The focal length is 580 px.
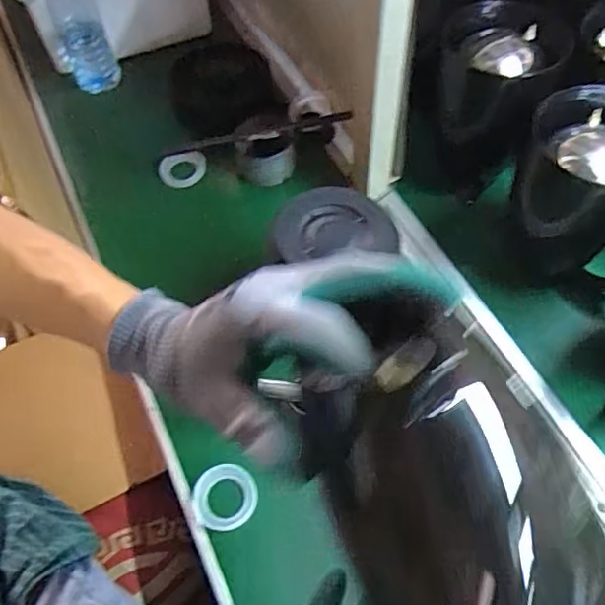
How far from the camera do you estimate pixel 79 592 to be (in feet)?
1.534

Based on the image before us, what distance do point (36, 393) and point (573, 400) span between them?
618 millimetres

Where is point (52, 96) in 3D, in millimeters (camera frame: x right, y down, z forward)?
(-374, -309, 872)

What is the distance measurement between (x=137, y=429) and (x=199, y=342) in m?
0.449

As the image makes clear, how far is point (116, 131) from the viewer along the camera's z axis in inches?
33.65

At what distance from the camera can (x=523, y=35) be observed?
0.631m

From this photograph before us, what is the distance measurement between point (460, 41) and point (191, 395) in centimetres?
51.4

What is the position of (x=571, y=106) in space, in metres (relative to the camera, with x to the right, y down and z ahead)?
(0.264, -0.193, 0.573)

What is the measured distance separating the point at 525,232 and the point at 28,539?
58.2 centimetres

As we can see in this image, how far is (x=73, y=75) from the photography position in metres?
0.866

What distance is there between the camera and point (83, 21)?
807 millimetres

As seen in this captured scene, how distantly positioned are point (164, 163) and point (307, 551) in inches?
19.61

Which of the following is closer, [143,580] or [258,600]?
[258,600]

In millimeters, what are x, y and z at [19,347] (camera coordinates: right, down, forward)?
(-343, 54, 705)

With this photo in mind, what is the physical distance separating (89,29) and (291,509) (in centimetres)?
68.6

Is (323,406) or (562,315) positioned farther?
(562,315)

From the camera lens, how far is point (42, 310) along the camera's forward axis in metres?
0.372

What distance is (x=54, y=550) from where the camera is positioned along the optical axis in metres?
0.484

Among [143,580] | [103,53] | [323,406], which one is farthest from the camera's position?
[103,53]

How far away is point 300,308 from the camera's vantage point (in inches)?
11.10

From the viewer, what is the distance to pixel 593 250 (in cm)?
62.4

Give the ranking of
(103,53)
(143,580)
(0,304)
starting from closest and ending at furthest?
(0,304) < (143,580) < (103,53)

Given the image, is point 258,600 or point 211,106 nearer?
point 258,600
